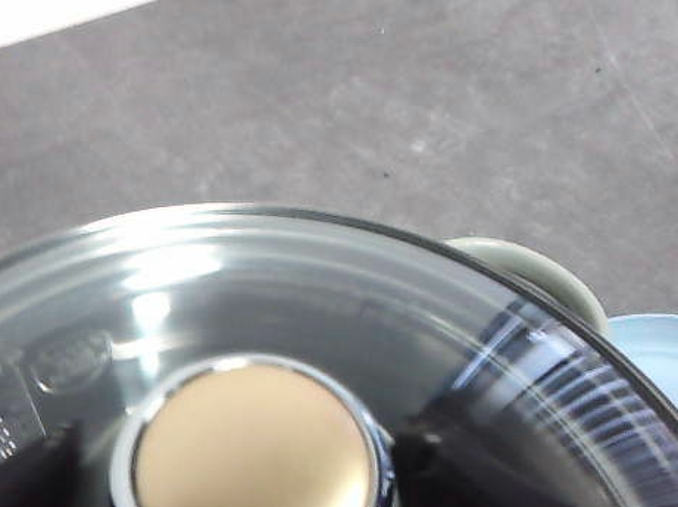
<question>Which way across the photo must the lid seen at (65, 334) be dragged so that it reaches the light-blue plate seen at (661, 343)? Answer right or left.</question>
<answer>Right.</answer>
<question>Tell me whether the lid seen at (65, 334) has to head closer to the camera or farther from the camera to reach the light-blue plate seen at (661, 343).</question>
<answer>Farther.</answer>
